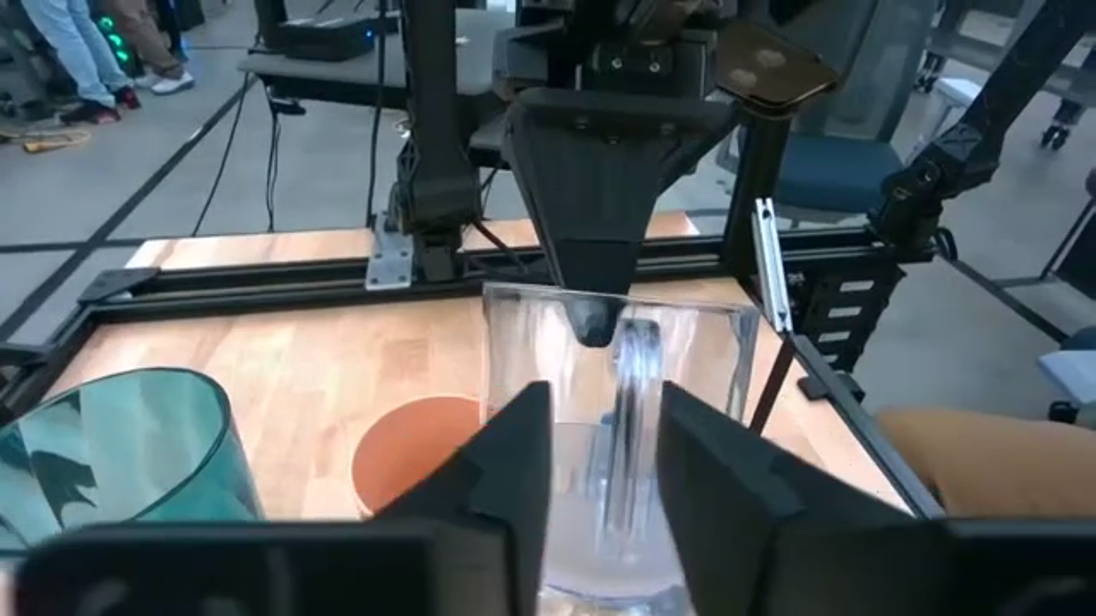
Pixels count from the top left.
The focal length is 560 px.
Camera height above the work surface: 39.1 cm
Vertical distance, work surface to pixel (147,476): 16.0 cm
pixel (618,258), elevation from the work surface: 29.5 cm
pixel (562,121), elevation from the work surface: 33.3 cm
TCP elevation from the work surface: 30.7 cm
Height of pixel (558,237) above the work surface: 30.2 cm
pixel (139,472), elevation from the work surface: 16.4 cm
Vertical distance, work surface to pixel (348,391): 0.0 cm
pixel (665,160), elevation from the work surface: 32.2 cm
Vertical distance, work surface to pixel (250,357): 0.0 cm
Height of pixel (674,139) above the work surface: 32.9 cm
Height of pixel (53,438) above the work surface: 19.8 cm
